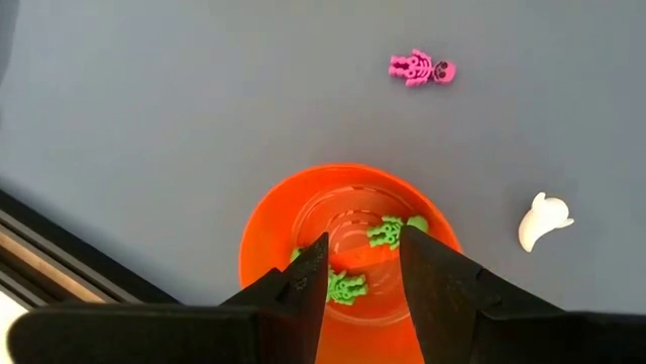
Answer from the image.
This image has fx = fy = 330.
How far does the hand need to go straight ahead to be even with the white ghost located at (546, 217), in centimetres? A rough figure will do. 5
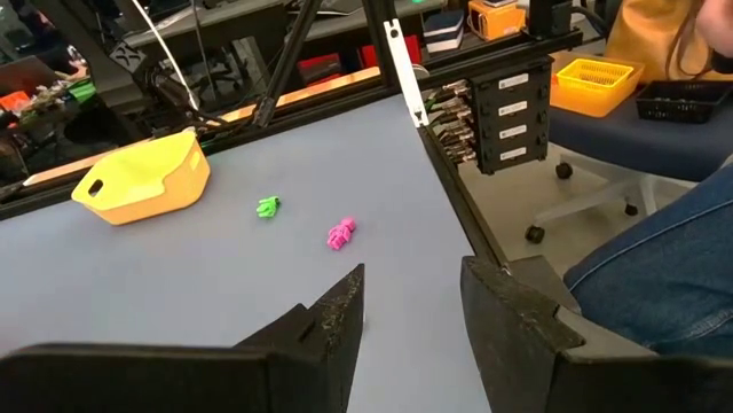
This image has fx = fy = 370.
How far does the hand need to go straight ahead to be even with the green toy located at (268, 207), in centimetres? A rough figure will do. 29
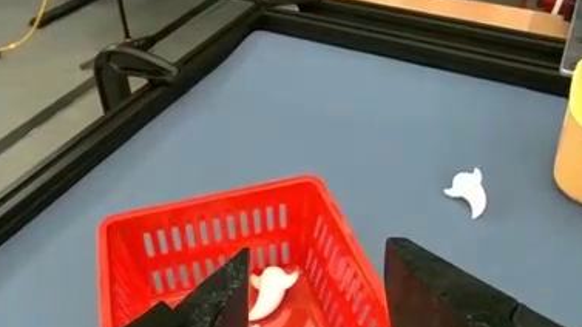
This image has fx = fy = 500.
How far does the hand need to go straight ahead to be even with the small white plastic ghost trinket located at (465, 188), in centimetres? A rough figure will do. 20
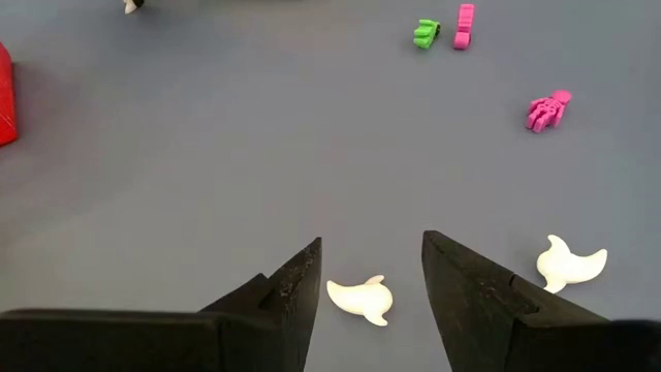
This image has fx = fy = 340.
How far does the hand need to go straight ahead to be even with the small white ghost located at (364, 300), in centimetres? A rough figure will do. 3
